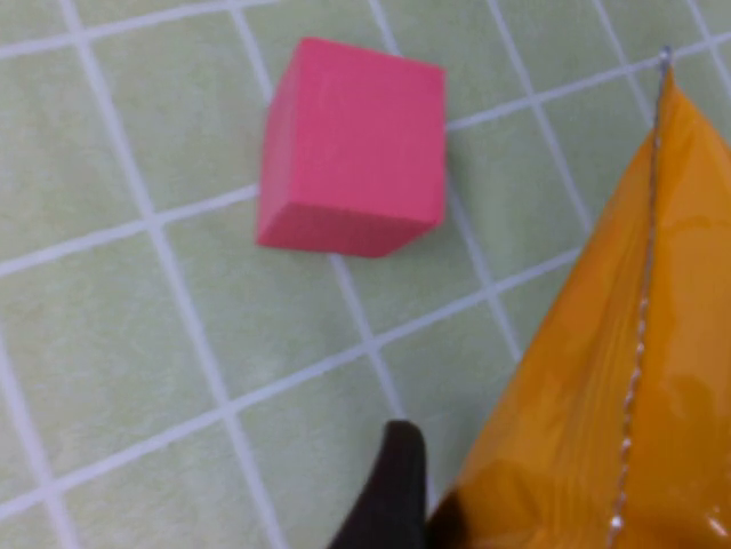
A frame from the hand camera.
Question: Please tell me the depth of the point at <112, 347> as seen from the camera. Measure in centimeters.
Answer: 15.6

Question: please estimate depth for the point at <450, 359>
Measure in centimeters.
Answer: 18.6

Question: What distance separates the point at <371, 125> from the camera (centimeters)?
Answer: 15.1

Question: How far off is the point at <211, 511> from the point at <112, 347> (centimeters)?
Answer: 4.3

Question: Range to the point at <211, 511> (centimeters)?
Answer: 15.8

